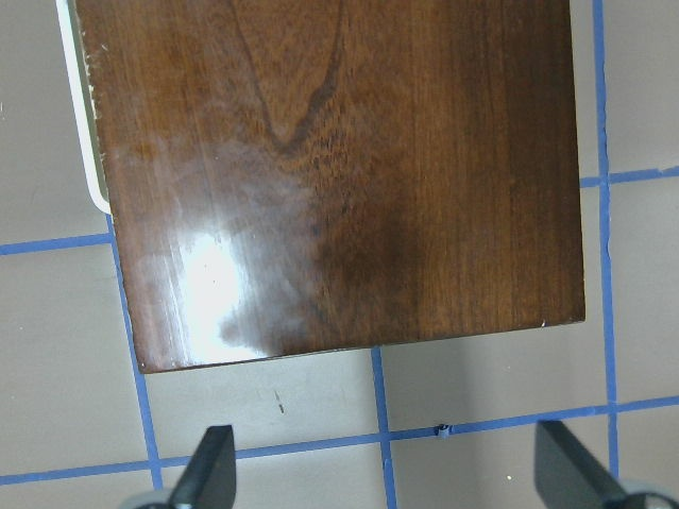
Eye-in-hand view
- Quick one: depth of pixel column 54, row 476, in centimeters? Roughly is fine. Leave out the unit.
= 51
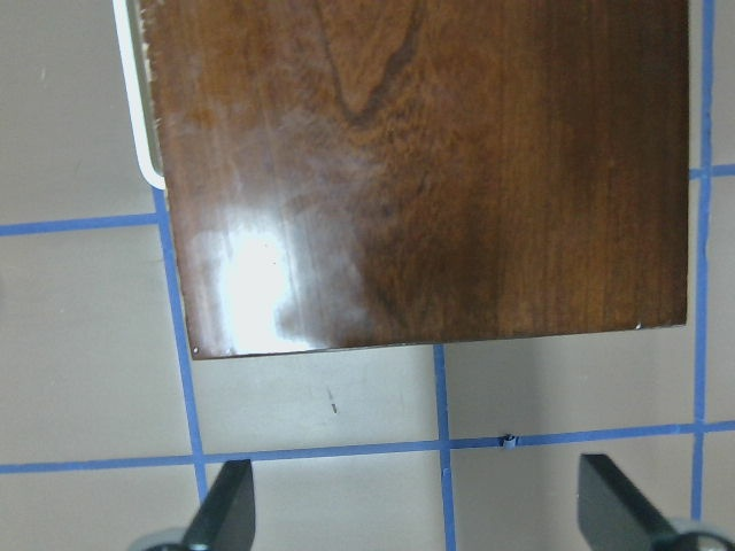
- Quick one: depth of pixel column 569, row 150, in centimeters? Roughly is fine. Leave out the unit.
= 26
